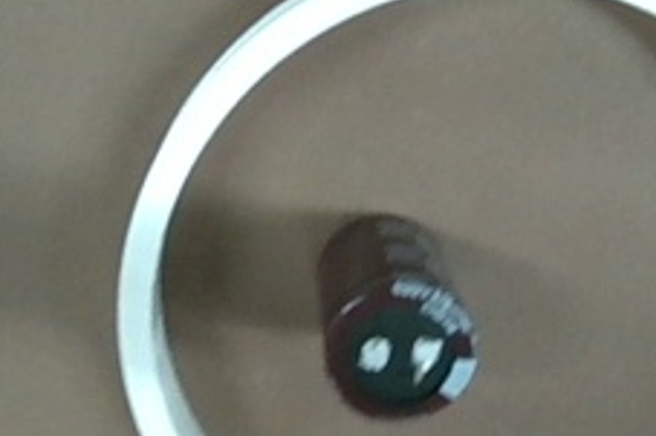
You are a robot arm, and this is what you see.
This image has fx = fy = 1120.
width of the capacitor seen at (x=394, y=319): 2.7 cm
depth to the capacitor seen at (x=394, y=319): 21.5 cm
